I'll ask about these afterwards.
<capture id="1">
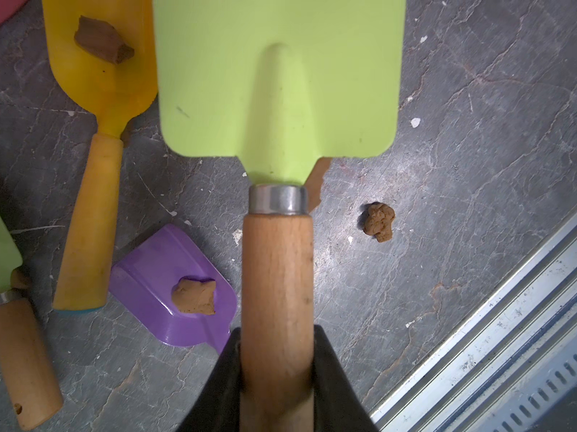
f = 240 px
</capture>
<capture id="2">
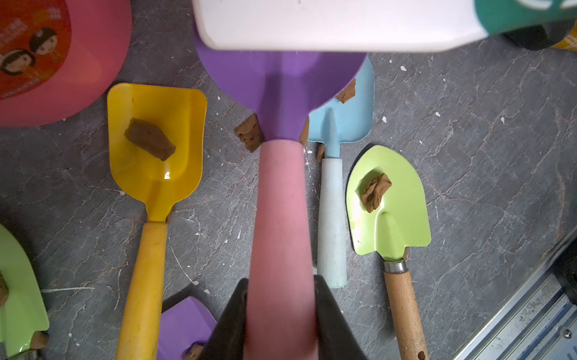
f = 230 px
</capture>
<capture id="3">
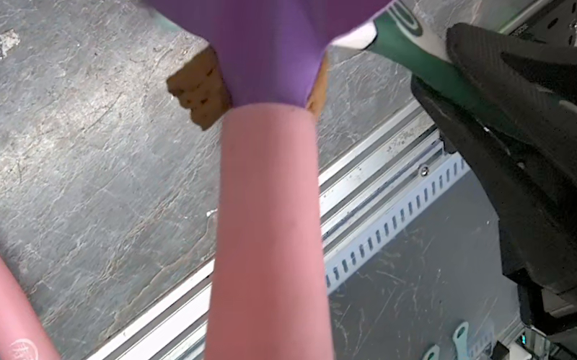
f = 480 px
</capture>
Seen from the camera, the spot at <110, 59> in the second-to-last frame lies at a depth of 16 centimeters.
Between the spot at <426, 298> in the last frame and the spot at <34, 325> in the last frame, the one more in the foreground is the spot at <34, 325> in the last frame.
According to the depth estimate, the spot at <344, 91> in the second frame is 20 centimeters from the camera.
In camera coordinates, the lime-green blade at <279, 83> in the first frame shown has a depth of 7 centimeters.
